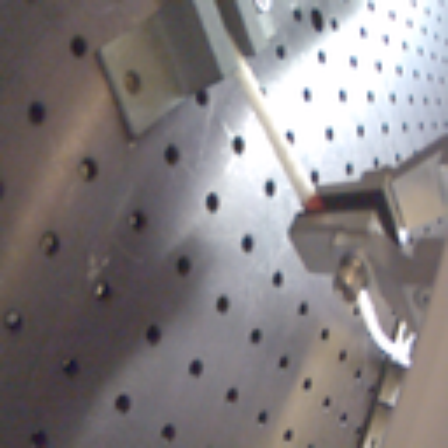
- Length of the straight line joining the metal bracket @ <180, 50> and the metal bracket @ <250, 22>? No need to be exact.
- My estimate is 3 cm.
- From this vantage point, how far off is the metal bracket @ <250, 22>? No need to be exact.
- Somewhere near 14 cm.
